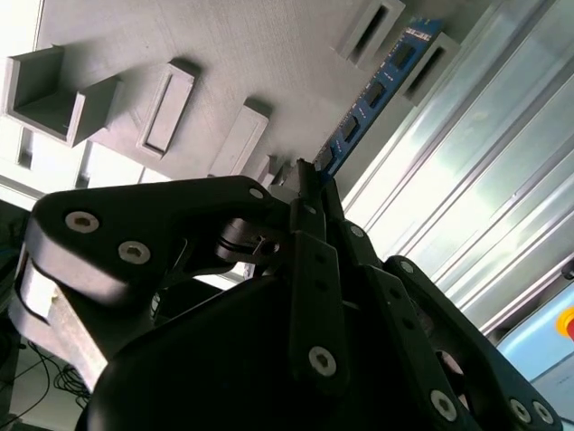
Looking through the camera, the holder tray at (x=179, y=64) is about 21cm away.
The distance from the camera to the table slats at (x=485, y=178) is 25cm.
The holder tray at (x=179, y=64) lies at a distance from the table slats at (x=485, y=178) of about 21cm.
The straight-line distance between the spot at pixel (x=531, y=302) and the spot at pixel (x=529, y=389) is 26cm.
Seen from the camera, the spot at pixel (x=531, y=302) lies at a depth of 30cm.
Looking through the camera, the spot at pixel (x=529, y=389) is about 9cm away.
